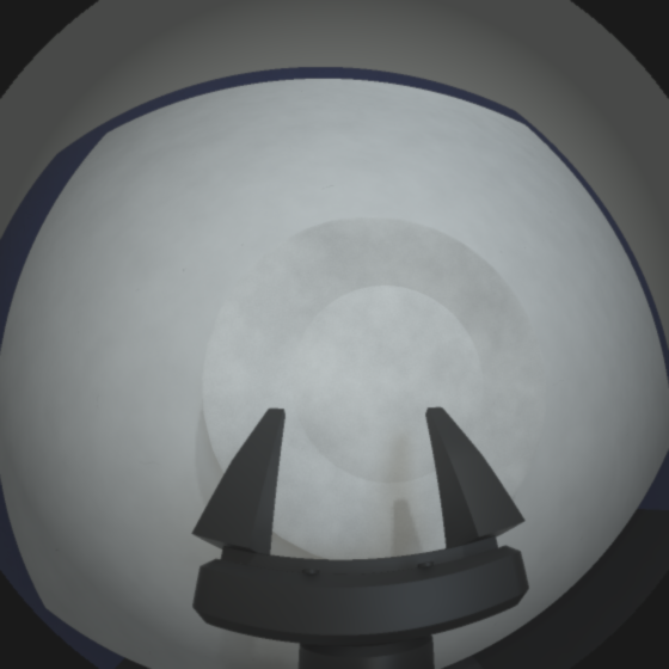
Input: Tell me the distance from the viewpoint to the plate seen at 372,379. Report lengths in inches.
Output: About 6.1 in from the camera.
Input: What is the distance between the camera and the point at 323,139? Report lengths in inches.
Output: Maybe 9.8 in.
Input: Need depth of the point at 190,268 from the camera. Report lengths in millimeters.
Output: 177 mm or so.
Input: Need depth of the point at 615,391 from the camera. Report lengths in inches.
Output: Somewhere near 6.6 in.
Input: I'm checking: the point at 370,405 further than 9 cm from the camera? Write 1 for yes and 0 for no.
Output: 1
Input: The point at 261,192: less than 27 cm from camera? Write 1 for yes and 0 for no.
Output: 1
